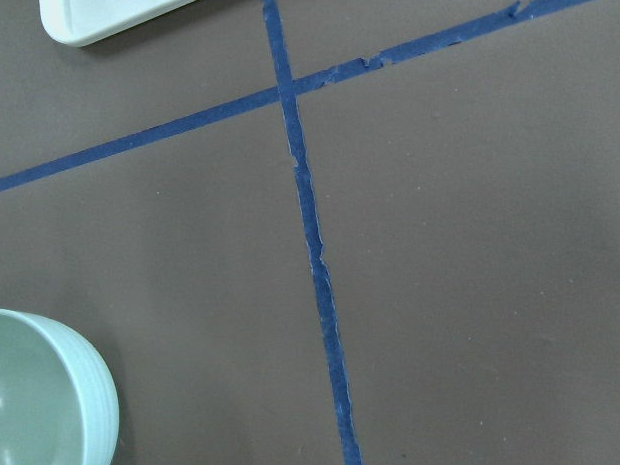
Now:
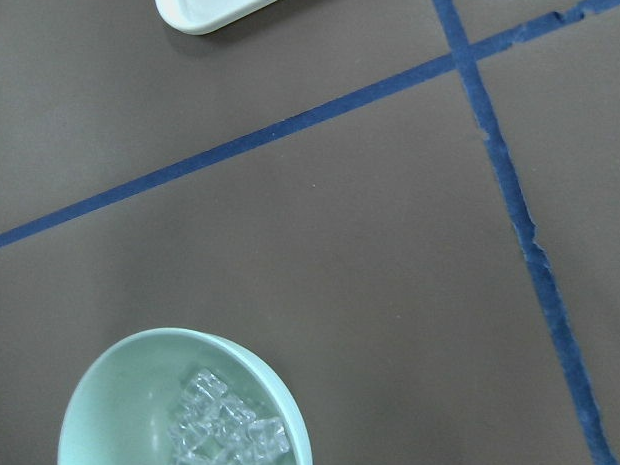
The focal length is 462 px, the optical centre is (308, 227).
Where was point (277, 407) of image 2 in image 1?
[74, 382]
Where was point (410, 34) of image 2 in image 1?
[247, 66]
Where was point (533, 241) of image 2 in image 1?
[319, 258]
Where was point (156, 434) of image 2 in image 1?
[3, 399]
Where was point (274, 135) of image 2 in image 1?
[131, 144]
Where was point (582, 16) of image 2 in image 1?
[382, 64]
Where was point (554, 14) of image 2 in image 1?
[360, 60]
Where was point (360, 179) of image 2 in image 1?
[194, 190]
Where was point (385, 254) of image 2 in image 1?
[207, 258]
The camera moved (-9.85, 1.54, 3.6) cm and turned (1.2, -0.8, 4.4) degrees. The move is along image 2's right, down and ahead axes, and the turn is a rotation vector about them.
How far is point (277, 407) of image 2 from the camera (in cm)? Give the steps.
Same point in image 1: (74, 382)
Lens distortion: small
With the camera's turn undone = (74, 382) rotated by (-1.2, 0.8, -4.4) degrees = (93, 409)
Shift in x = 93 - 277 = -184 px
Pixels from centre = 93 - 308 = -215 px
Depth = (focal length * move right - pixels from centre * move ahead) / shift = (462 * (-9.85) - (-215) * 3.6) / (-184) = (-4550.7 - (-774)) / (-184) = -3776.7 / (-184) = 20.5 cm
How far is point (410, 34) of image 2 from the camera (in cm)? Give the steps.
Same point in image 1: (247, 66)
Lens distortion: small
With the camera's turn undone = (247, 66) rotated by (-1.2, 0.8, -4.4) degrees = (242, 82)
Shift in x = 242 - 410 = -168 px
Pixels from centre = 242 - 308 = -66 px
Depth = (focal length * move right - pixels from centre * move ahead) / shift = (462 * (-9.85) - (-66) * 3.6) / (-168) = (-4550.7 - (-237.6)) / (-168) = -4313.1 / (-168) = 25.7 cm
